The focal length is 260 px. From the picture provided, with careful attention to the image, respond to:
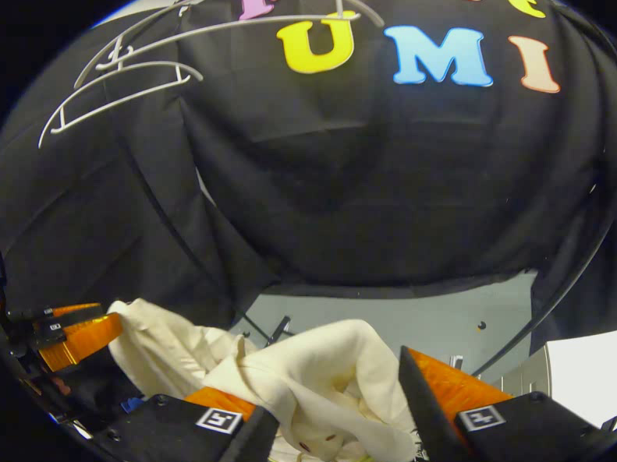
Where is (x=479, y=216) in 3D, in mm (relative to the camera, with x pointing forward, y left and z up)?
(897, -730, 83)

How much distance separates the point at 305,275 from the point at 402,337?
0.648 m

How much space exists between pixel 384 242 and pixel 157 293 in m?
1.259

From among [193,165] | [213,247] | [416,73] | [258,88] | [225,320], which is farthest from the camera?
[225,320]

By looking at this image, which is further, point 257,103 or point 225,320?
point 225,320

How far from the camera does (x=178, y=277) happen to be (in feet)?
4.314

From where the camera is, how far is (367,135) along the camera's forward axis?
0.839m

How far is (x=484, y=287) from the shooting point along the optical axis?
109.2 cm

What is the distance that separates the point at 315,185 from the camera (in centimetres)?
100.3

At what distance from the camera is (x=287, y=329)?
1.377m

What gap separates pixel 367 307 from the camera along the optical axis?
131.1cm

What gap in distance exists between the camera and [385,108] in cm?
75.6

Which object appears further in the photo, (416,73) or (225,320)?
(225,320)

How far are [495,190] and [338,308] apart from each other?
42.46 inches

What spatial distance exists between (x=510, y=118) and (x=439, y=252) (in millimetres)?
779

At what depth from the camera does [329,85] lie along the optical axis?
755mm

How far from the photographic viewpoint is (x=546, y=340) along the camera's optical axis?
66.1 cm

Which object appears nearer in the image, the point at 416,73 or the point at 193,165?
the point at 416,73

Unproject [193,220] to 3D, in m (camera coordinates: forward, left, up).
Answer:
(1.219, 0.610, 0.073)

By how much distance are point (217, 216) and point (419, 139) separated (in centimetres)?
97.5

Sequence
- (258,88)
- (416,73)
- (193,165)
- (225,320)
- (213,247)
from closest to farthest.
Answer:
(416,73)
(258,88)
(193,165)
(213,247)
(225,320)

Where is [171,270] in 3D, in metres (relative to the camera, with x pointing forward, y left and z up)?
(1.264, 0.790, -0.237)

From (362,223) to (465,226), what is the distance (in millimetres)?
470
